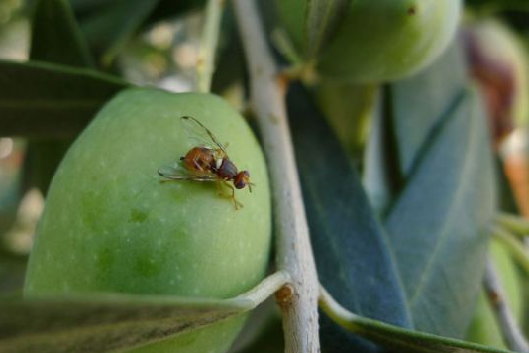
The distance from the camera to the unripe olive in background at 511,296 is 4.7 inches.
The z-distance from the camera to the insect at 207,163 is 3.4 inches.
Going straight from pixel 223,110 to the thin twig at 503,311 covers 1.3 inches.
